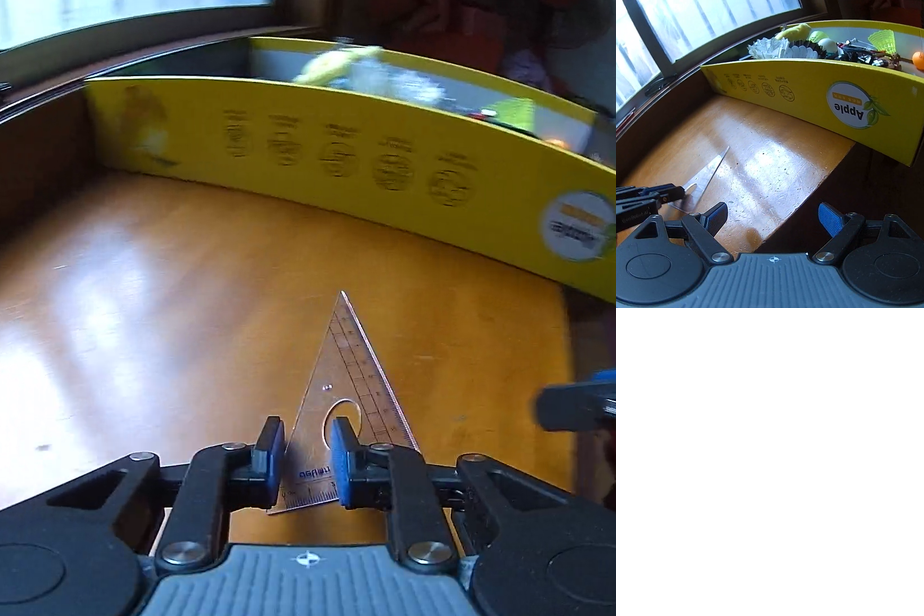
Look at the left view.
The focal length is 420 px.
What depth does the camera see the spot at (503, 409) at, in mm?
208
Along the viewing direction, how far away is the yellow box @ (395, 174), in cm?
29.4
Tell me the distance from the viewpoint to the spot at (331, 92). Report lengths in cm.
26.8
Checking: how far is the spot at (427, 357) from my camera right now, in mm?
233
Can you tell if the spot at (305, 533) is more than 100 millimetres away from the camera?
Yes
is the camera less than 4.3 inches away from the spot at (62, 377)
No
